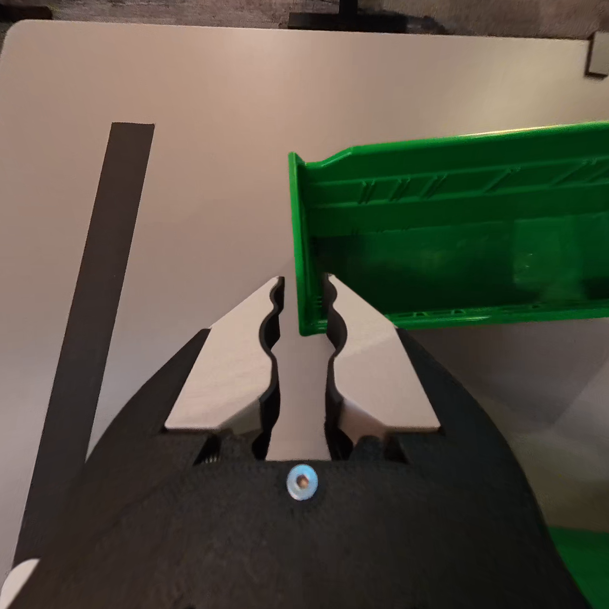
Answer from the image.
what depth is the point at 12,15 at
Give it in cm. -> About 133.6 cm.
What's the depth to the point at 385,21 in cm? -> About 123.4 cm.
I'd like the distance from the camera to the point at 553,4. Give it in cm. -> About 121.7 cm.
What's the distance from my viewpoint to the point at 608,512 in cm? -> About 20.9 cm.
